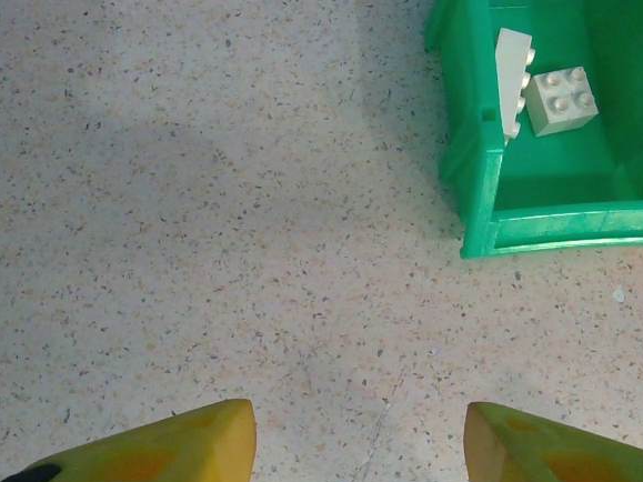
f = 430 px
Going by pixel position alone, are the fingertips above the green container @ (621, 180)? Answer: no
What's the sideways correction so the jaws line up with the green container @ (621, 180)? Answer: 0.159 metres to the right
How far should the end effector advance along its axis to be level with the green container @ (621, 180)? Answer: 0.192 metres
